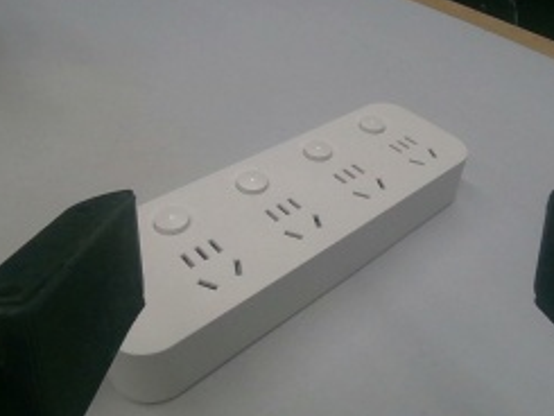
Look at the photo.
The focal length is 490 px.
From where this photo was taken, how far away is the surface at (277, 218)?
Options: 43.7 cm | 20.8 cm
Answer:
20.8 cm
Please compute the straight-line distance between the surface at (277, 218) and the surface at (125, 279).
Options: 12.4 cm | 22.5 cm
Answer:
12.4 cm
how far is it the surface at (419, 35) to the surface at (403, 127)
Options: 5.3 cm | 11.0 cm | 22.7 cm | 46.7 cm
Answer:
22.7 cm
